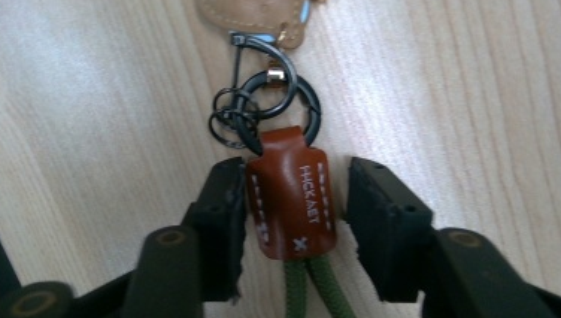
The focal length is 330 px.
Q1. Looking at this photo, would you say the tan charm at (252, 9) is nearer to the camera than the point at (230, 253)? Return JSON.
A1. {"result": false}

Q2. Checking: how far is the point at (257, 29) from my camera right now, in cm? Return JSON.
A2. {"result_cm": 9.8}

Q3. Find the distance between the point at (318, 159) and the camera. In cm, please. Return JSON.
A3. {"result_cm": 9.9}

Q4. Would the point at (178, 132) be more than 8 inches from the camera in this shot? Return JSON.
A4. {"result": false}

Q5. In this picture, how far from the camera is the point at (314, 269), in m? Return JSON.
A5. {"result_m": 0.108}

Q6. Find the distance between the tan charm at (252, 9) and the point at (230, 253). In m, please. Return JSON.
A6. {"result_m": 0.072}

